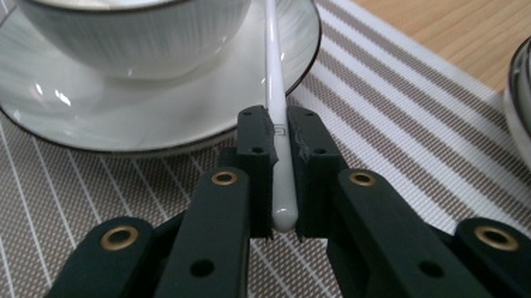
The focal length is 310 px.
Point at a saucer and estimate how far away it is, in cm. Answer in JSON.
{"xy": [93, 112], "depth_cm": 16.7}
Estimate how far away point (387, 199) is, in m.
0.068
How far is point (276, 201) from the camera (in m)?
0.087
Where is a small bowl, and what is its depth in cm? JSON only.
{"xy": [146, 41], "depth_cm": 12.0}
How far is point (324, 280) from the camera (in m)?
0.125
